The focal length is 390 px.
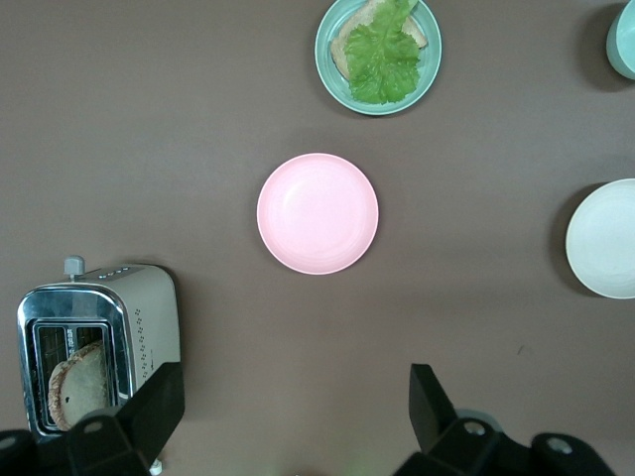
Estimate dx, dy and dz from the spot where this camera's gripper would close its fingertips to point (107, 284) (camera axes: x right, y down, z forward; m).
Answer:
(-0.289, -0.003, 0.373)

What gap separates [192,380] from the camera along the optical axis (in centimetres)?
70.5

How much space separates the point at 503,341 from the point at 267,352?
0.422 meters

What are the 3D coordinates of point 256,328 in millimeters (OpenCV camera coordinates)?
(-115, 155, 692)

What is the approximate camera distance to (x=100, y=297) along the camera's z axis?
0.517 meters

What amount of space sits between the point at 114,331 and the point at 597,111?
2.702 feet

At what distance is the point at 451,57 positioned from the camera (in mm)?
632

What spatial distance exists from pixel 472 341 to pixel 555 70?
0.477 metres

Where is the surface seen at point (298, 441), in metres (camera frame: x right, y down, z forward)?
(-0.042, 0.371, 0.711)

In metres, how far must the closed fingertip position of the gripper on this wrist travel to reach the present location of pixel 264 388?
0.583

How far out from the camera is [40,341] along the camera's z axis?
535mm

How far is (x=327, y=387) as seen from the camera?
2.291ft

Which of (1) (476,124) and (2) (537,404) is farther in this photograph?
(2) (537,404)

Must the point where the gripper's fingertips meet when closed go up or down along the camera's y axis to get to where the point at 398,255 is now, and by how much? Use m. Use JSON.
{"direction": "up", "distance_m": 0.040}

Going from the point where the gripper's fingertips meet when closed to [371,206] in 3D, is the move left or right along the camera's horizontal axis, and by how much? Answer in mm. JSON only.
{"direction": "right", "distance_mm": 95}

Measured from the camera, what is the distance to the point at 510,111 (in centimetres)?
63.8

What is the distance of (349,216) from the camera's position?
0.654 meters

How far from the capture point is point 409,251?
0.669 m

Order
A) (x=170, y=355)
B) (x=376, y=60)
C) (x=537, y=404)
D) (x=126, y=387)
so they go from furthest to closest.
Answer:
(x=537, y=404)
(x=170, y=355)
(x=376, y=60)
(x=126, y=387)

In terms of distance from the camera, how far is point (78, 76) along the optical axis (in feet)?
2.143

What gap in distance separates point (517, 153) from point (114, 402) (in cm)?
73.3

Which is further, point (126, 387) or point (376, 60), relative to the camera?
point (376, 60)

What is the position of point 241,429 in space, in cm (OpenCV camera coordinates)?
(-14.7, 34.9, 71.1)

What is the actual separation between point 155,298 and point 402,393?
45.9cm

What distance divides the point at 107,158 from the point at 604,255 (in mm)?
867

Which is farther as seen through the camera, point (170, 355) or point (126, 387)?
point (170, 355)

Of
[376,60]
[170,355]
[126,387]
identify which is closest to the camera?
[126,387]
